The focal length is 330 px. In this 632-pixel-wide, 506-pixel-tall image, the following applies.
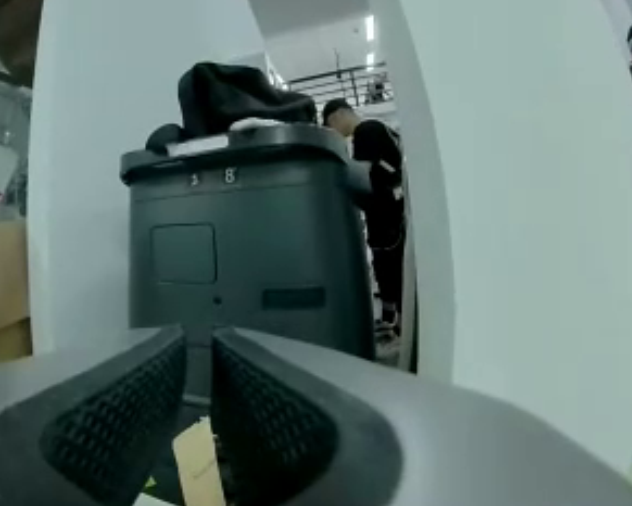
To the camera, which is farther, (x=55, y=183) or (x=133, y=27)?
(x=133, y=27)

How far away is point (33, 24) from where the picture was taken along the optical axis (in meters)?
1.120

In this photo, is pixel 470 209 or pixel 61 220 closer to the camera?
pixel 470 209

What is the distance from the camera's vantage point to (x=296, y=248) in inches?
24.27

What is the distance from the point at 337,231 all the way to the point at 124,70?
0.835 m

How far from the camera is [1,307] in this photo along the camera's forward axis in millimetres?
560

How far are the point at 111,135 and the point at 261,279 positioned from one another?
0.626 m

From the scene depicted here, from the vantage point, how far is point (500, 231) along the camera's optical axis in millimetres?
266

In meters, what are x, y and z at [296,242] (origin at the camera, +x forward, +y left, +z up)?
(0.615, 0.035, 0.019)

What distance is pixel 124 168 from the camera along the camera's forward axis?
0.590 metres

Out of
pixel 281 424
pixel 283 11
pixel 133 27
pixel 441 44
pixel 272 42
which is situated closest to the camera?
pixel 281 424

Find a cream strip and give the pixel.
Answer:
(200,483)

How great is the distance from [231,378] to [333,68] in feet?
21.804

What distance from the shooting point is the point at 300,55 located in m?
5.772

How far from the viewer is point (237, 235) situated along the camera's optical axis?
0.615 meters

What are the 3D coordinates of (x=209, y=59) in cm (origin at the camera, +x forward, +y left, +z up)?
(147.0, 51.8, 101.7)

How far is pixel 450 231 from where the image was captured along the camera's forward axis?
272mm

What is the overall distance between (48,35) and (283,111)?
682 millimetres
